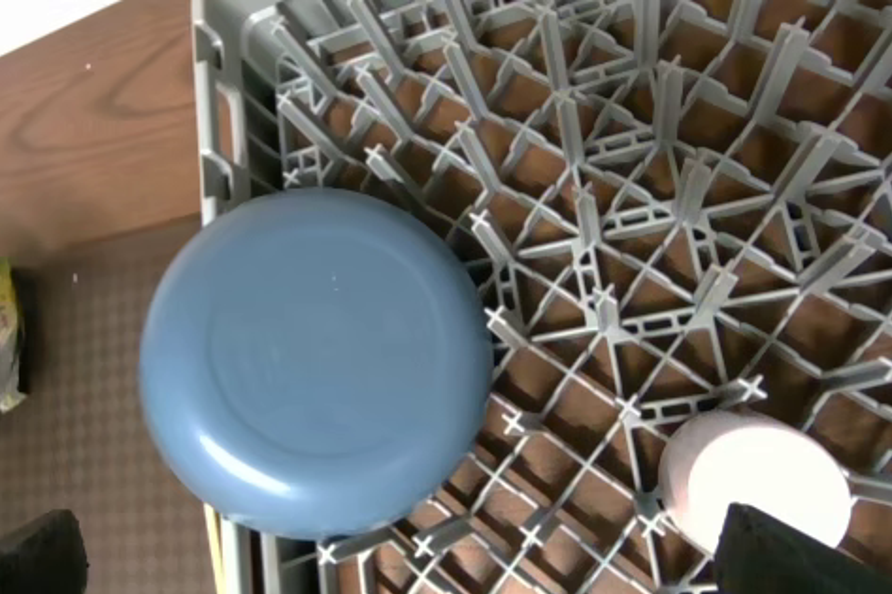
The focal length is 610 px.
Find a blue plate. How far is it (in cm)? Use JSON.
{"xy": [317, 351], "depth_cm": 30.5}
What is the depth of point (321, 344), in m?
0.306
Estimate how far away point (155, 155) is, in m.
0.520
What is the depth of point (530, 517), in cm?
35.2
